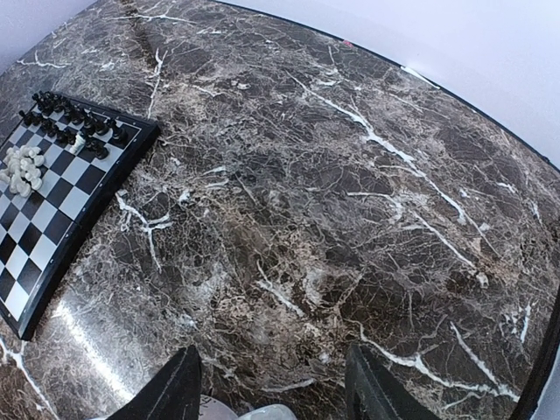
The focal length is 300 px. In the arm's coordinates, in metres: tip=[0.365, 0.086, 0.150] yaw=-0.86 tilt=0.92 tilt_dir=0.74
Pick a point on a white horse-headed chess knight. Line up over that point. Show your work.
White horse-headed chess knight: pixel (22, 174)
Where the gripper would land: (279, 357)
Error right in the image ~ -0.313 m
Error up in the image ~ 0.171 m
Image right, in the arm's axes = (cos(yaw), sin(yaw)) = (cos(-0.86), sin(-0.86)) = (0.652, -0.758)
Image up, in the arm's axes = (-sin(yaw), cos(yaw)) = (0.758, 0.652)
Move = error right * image right + error up * image up = -0.313 * (0.652, -0.758) + 0.171 * (0.758, 0.652) = (-0.074, 0.349) m
New position = tip + move = (0.365, 0.086) + (-0.074, 0.349) = (0.291, 0.435) m
Length of the move = sqrt((-0.074)**2 + 0.349**2) = 0.357 m
Lined up before moving (within 0.02 m)? 0.357 >= 0.02, so no
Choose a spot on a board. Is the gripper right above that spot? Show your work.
Board: pixel (45, 227)
Where the gripper would land: (279, 357)
Error right in the image ~ -0.253 m
Error up in the image ~ 0.109 m
Image right, in the arm's axes = (cos(yaw), sin(yaw)) = (cos(-0.86), sin(-0.86)) = (0.652, -0.758)
Image up, in the arm's axes = (-sin(yaw), cos(yaw)) = (0.758, 0.652)
Move = error right * image right + error up * image up = -0.253 * (0.652, -0.758) + 0.109 * (0.758, 0.652) = (-0.082, 0.263) m
New position = tip + move = (0.365, 0.086) + (-0.082, 0.263) = (0.283, 0.349) m
Length of the move = sqrt((-0.082)**2 + 0.263**2) = 0.275 m
Lined up (within 0.02 m)? 0.275 >= 0.02, so no
